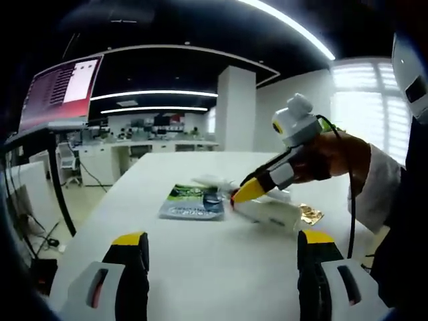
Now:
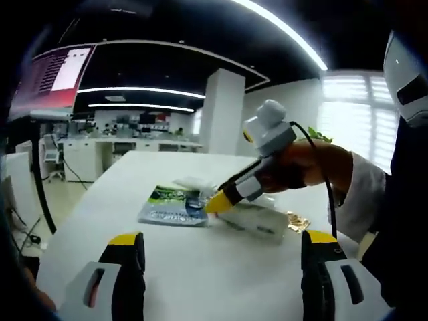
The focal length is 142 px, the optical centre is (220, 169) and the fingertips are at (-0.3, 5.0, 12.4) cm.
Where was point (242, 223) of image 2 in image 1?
[257, 216]
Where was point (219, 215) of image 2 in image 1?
[236, 208]
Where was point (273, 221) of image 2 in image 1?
[286, 214]
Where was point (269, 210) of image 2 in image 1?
[281, 203]
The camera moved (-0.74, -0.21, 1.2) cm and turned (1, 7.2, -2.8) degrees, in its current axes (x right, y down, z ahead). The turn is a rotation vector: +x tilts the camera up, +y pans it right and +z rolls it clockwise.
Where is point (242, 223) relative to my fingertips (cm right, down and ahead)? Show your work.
Match in image 1: (257, 216)
Lens distortion: small
With the camera's turn undone = (257, 216) rotated by (-1, -7.2, 2.8) degrees = (236, 219)
Shift in x = 236 - 242 = -6 px, too small to triangulate
Depth by eye ~ 21.3 cm
Right of the camera ~ 3.5 cm
Down from the camera ~ 8.7 cm
Offset = (right, down, depth) - fingertips = (3.5, 8.7, 21.3) - (-0.3, 5.0, 12.4) = (3.8, 3.7, 8.9) cm
Between the fingers? no
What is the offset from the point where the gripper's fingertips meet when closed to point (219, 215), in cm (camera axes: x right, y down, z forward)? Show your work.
Match in image 1: (236, 208)
Lens distortion: small
With the camera's turn undone = (236, 208) rotated by (-1, -7.2, 2.8) degrees = (216, 211)
Shift in y = 211 - 215 = -4 px, too small to triangulate
Depth by eye ~ 24.3 cm
Right of the camera ~ -0.2 cm
Down from the camera ~ 8.1 cm
Offset = (right, down, depth) - fingertips = (-0.2, 8.1, 24.3) - (-0.3, 5.0, 12.4) = (0.1, 3.1, 11.9) cm
Between the fingers? no
